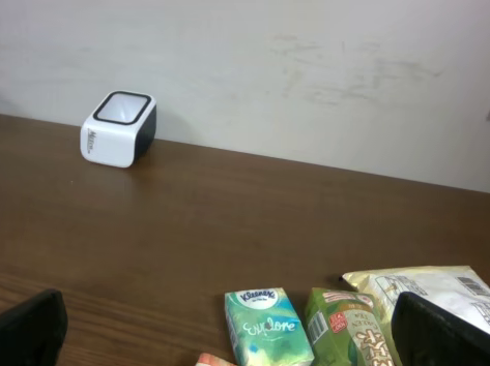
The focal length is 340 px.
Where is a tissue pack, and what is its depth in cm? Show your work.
Position in the image: (261, 330)
Opposite edges: (229, 334), (304, 328)
Size in pixels = √((304 - 229)² + (334 - 328)²) = 75 px
Actual size ≈ 5.9 cm
Depth = focal length · actual size / size in pixels = 340 · 5.9 / 75 = 26.7 cm
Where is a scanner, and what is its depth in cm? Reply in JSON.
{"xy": [120, 128], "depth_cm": 50.9}
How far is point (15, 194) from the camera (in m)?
0.436
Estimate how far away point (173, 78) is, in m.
0.597
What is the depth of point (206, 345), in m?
0.277
